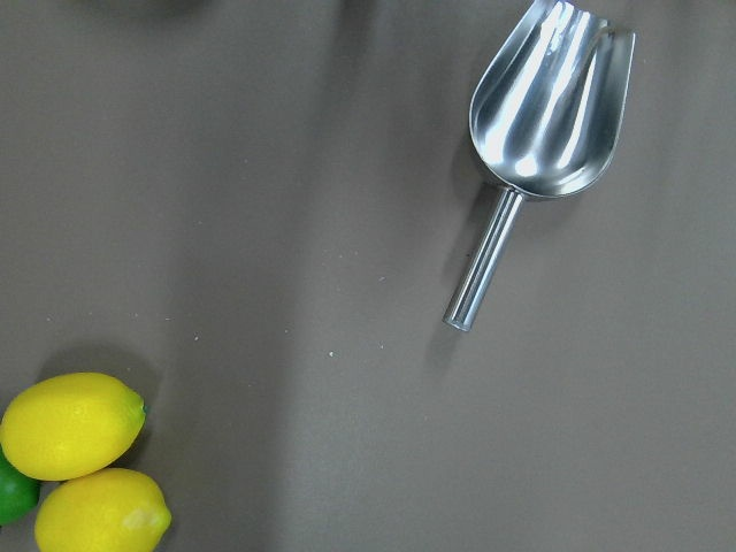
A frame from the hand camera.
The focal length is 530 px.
Are the camera and the spot at (55, 206) less than 0.7 m apart? Write 1 for yes and 0 for no. 1
What's the depth to the scoop seen at (541, 105)? I need it in m. 0.350 m
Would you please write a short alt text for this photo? A shiny metal scoop lies on a grey-brown surface, with two lemons and part of a green object at the lower left.
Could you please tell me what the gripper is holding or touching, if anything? The gripper does not appear to be holding or touching anything in view.
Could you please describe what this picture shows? The picture shows a silver metal scoop at the upper right of a plain grey-brown surface, with two yellow lemons and a partly visible green object in the lower left corner.
how about the spot at (117, 204), is it farther than 0.2 m from the camera
Write 1 for yes and 0 for no. 1
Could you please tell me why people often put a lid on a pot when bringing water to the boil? A lid traps heat and steam, so the water boils faster and uses less energy.
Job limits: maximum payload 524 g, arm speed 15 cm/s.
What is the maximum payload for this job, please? 524 g
